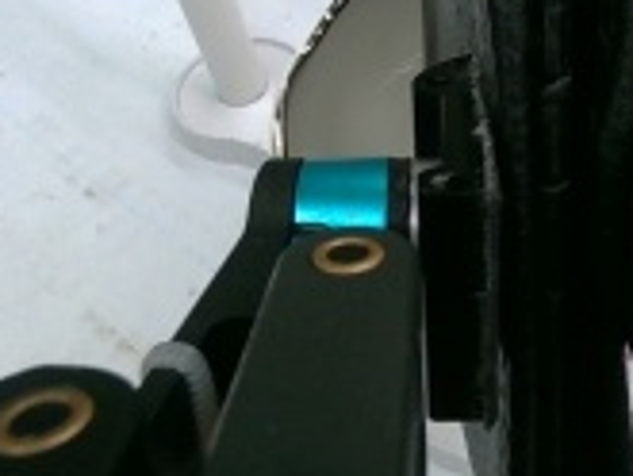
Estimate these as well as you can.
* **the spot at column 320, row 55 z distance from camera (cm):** 24.5
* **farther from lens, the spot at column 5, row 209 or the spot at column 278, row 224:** spot at column 5, row 209
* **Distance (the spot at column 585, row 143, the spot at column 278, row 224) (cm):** 3.5
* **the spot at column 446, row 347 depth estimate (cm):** 9.0
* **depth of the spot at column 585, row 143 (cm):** 9.1
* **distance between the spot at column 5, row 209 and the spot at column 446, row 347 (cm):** 30.0
